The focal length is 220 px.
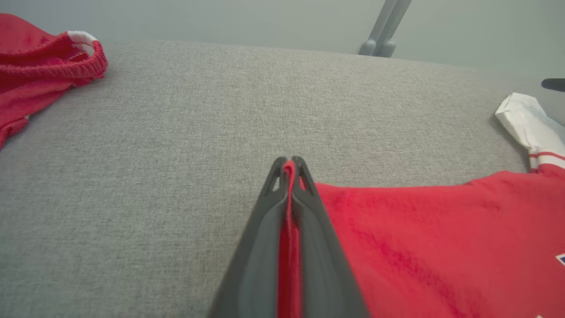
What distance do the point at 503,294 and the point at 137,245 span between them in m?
0.211

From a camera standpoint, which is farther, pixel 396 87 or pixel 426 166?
pixel 396 87

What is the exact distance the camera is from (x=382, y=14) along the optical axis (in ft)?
1.701

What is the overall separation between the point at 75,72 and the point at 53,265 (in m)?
0.138

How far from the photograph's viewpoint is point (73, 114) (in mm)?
161

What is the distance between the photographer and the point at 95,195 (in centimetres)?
12.8

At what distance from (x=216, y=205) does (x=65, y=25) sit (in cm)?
62.8

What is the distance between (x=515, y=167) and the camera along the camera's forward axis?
0.609ft

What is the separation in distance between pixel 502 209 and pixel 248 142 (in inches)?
7.55

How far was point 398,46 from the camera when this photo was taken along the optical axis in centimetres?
60.0

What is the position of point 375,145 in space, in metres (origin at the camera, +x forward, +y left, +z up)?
(0.177, -0.076, 0.005)

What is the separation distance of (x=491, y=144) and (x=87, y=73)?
0.361 meters

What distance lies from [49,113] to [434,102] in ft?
1.156

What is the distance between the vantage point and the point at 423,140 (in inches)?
7.40

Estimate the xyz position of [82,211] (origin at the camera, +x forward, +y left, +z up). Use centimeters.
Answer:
(12.2, 11.8, -3.5)

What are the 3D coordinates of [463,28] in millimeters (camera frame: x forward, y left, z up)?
(566, -496, 339)

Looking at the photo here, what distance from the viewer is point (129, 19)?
46.1 cm

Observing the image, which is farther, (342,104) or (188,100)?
(342,104)

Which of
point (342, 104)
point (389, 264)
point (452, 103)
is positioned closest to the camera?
point (389, 264)

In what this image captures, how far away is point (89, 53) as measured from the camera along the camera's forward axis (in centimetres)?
17.6

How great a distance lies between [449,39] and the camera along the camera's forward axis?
1.939 ft

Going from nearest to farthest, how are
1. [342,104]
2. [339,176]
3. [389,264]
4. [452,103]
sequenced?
1. [389,264]
2. [339,176]
3. [342,104]
4. [452,103]

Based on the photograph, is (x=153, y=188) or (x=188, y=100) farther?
(x=188, y=100)
